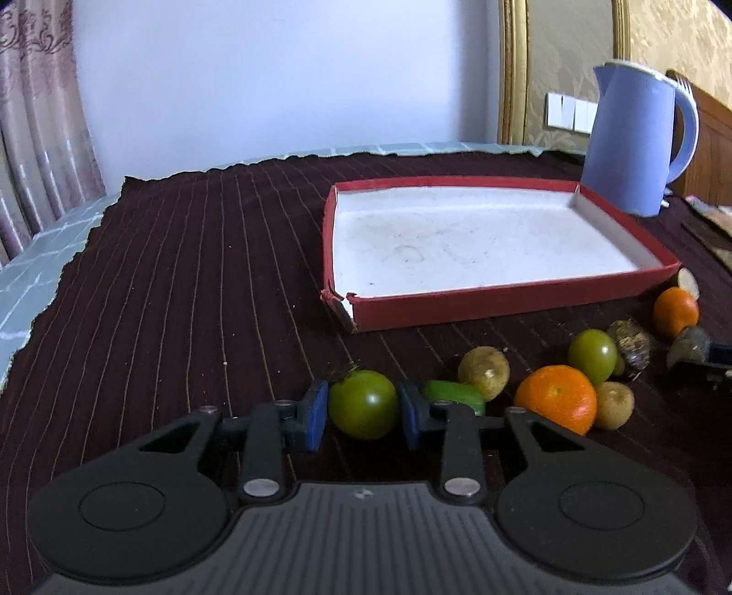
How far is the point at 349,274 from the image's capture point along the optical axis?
0.872 ft

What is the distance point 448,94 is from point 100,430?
95.1 cm

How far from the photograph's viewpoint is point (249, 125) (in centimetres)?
79.7

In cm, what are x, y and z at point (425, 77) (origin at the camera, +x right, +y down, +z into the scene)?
(15.9, -58.2, 72.7)

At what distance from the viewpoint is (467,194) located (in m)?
0.355

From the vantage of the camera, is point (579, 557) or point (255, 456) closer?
point (579, 557)

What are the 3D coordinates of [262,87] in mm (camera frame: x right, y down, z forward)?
(-262, -565, 733)

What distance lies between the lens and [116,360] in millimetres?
200

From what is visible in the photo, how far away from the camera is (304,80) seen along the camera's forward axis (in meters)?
0.732

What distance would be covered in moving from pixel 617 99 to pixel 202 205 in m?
0.608

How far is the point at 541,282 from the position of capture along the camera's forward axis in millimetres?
203

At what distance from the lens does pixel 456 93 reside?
75.2cm

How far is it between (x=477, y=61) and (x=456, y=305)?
831mm

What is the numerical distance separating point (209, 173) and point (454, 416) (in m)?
0.609

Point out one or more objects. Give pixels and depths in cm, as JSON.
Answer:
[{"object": "round green tomato", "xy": [363, 404], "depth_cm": 13.5}]

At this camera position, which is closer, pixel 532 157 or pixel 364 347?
pixel 364 347

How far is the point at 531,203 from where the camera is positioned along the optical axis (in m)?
0.364
